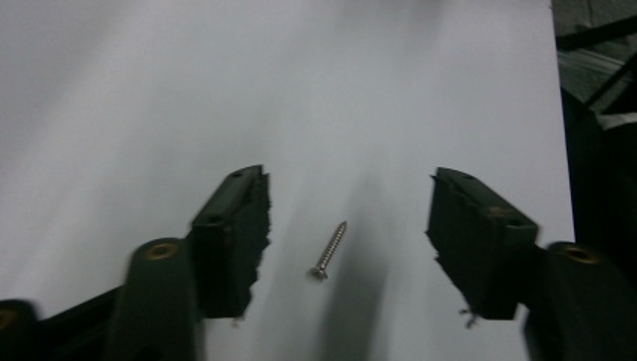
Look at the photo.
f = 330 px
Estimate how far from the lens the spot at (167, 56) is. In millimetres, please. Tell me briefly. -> 159 mm from the camera.
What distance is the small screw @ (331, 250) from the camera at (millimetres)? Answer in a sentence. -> It's about 132 mm away.
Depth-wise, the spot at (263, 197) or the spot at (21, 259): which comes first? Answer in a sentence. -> The nearer one is the spot at (263, 197).
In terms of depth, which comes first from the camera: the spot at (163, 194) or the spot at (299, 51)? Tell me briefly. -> Going with the spot at (163, 194).
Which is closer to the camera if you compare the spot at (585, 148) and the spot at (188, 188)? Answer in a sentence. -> Pretty sure it's the spot at (188, 188).
